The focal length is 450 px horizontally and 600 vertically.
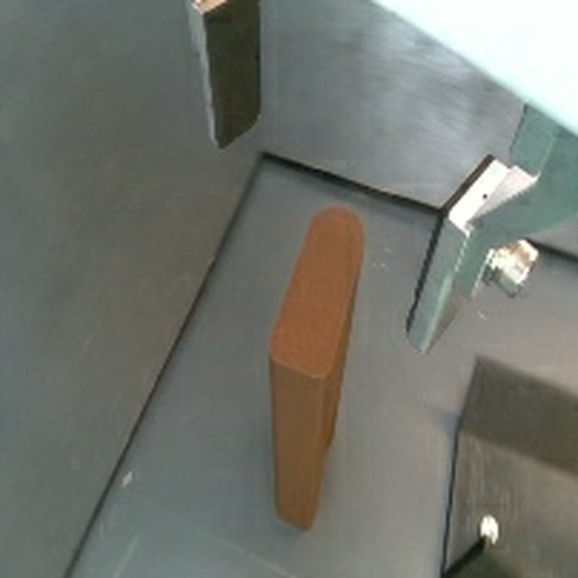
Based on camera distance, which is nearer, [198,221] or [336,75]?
[198,221]

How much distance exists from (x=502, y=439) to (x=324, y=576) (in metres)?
0.134

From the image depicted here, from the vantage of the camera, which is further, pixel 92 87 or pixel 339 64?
pixel 339 64

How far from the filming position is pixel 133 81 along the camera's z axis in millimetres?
330

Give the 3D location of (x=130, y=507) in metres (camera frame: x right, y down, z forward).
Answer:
(-0.101, 0.104, 0.282)

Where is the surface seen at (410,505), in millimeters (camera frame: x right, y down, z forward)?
(78, 104, 283)

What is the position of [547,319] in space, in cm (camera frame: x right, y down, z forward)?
(20.3, 1.8, 34.6)

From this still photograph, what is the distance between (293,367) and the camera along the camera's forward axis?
158 millimetres

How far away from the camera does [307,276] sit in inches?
6.91

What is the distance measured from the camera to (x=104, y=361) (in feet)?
0.950

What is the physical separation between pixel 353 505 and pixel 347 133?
23.8cm

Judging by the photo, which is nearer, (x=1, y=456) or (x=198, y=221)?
(x=1, y=456)

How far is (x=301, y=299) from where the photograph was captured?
0.171m

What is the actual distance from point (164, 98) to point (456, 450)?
0.940 feet

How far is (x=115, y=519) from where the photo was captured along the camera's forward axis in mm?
279

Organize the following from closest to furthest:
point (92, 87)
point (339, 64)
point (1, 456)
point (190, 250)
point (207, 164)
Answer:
point (1, 456) → point (92, 87) → point (190, 250) → point (207, 164) → point (339, 64)

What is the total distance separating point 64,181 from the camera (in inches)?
11.22

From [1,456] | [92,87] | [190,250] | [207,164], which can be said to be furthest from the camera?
[207,164]

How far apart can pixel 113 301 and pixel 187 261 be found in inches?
2.56

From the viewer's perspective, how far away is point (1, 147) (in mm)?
262

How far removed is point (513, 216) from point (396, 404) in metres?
0.230

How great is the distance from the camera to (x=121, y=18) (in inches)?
12.94
